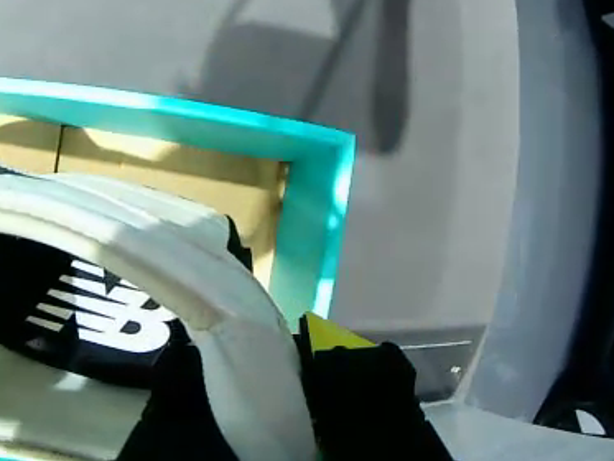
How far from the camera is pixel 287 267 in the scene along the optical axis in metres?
0.248

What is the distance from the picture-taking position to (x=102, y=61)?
25.0cm

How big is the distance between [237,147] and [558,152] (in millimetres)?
436

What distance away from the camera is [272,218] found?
0.300m

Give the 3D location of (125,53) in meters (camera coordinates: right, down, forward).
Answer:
(-0.165, -0.156, 0.255)

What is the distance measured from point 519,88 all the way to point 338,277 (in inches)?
12.96

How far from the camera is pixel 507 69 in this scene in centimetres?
35.1

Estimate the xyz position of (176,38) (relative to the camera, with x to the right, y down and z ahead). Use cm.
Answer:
(-11.8, -17.0, 26.4)

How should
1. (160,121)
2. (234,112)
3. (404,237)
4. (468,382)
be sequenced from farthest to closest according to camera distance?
(468,382) > (404,237) > (160,121) > (234,112)

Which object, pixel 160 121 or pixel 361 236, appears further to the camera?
pixel 361 236

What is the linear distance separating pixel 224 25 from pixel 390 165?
0.679ft

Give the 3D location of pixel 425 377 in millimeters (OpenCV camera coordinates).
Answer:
(141, 180, 377)

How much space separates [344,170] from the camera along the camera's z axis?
171mm

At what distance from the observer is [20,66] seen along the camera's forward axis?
22.7cm

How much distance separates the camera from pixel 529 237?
39.0cm

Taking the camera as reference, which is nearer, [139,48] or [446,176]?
[139,48]

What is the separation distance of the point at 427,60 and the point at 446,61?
2.7cm

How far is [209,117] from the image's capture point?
0.150 m

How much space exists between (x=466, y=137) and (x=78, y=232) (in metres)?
0.373

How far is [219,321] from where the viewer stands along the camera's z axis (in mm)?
77

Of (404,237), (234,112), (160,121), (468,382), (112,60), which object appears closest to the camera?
(234,112)

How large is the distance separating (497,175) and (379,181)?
16.1cm

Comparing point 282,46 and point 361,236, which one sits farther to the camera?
point 361,236
